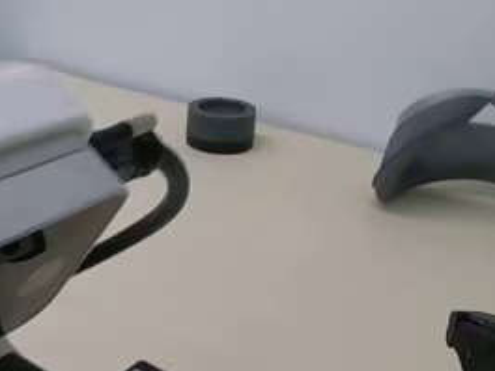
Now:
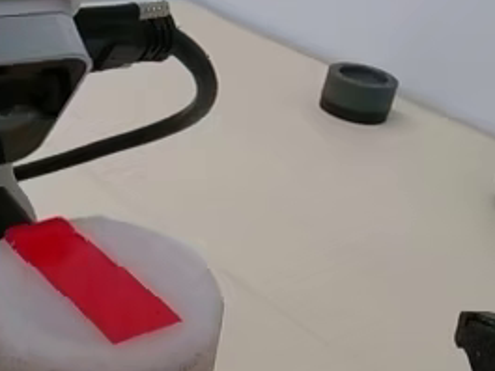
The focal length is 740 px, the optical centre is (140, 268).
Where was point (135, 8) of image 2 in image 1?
moved
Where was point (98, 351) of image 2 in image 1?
moved
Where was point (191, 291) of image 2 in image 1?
moved
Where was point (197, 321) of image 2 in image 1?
moved
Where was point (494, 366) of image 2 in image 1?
on the gripper
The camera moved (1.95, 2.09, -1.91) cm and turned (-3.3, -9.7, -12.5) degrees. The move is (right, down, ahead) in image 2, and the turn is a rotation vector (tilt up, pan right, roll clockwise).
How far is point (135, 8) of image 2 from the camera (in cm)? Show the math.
Same point in image 1: it moved, so can't triangulate
Estimated depth ~ 16.0 cm
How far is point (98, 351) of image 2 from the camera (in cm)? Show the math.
Same point in image 1: it moved, so can't triangulate
Estimated depth ~ 9.8 cm
